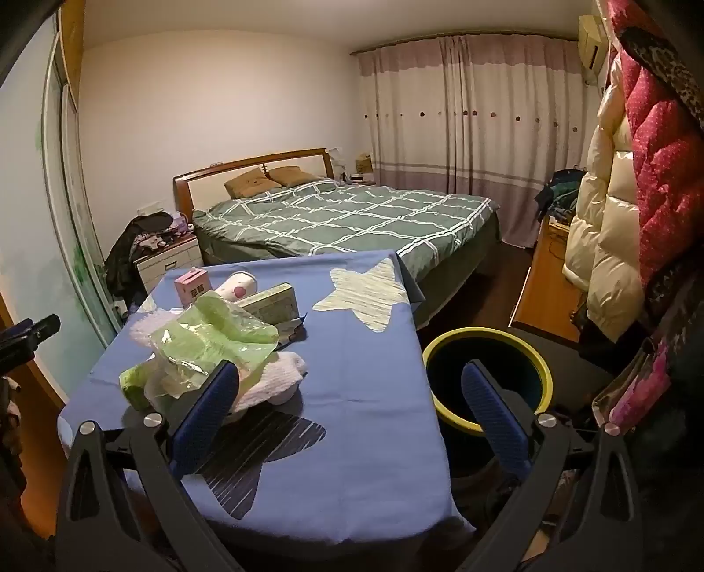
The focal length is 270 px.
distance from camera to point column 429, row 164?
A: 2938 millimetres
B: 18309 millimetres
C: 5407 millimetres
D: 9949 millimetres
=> A
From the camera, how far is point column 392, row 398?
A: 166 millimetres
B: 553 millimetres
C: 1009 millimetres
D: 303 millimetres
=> D
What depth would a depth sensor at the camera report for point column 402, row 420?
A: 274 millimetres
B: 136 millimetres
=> A
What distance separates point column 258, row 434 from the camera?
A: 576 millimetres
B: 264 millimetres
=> B
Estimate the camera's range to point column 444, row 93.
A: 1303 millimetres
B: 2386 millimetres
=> B
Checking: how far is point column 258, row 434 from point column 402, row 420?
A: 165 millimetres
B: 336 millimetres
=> A
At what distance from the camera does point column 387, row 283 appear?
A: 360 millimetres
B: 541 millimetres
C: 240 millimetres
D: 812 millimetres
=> B
